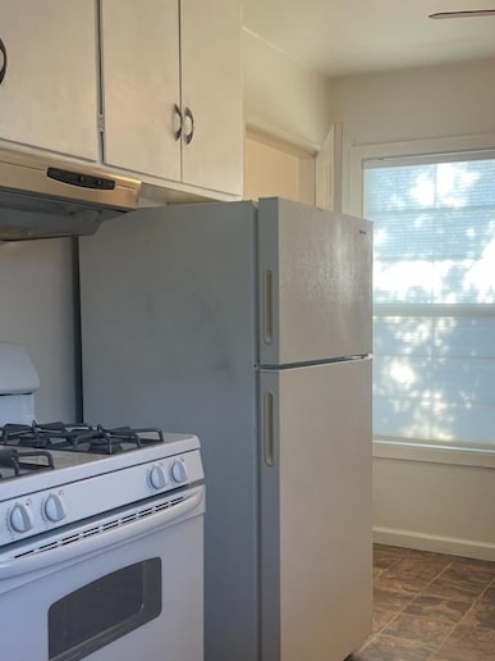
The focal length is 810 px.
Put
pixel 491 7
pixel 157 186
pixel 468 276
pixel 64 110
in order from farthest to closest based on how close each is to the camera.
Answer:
pixel 468 276 > pixel 491 7 > pixel 157 186 > pixel 64 110

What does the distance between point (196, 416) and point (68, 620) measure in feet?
2.77

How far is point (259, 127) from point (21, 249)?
150 cm

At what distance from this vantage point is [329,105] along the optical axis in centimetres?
430

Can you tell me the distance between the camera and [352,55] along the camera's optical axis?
3.88 m

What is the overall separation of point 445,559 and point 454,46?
2.45m

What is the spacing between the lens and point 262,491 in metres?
2.36

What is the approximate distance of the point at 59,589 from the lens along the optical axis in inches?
66.3

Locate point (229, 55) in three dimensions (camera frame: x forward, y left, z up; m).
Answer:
(2.76, 0.06, 0.91)

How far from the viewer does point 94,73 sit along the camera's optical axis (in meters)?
2.17

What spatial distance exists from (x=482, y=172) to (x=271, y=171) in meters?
1.03

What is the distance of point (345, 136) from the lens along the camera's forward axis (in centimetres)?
427

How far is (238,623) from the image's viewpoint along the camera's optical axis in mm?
2398

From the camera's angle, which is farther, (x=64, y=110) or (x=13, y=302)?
(x=13, y=302)

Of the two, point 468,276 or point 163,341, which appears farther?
point 468,276

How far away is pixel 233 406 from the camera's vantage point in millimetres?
2396

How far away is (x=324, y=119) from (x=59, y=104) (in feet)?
7.94

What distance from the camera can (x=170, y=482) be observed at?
2.02 metres

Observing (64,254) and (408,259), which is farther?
(408,259)

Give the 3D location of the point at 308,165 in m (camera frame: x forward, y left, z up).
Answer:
(4.25, -0.32, 0.85)

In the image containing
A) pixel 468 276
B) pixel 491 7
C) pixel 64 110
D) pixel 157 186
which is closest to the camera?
pixel 64 110

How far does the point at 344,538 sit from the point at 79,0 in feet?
5.92

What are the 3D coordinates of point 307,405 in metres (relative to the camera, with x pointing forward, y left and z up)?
(2.47, -0.18, -0.23)
